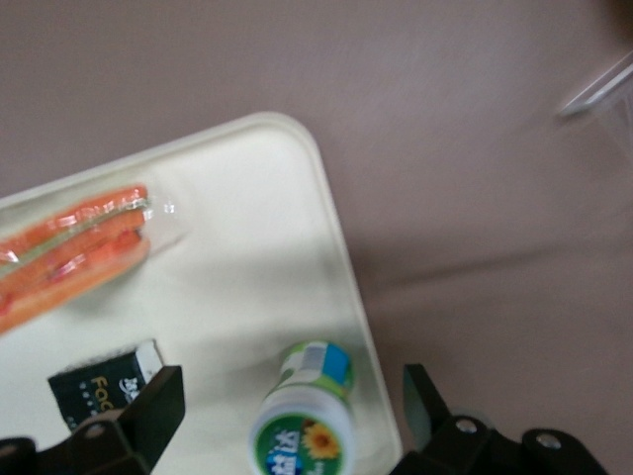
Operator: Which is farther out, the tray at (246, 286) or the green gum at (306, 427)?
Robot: tray
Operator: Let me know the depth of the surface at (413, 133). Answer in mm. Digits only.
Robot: 240
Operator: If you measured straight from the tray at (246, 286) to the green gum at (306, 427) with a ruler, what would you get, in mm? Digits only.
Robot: 110
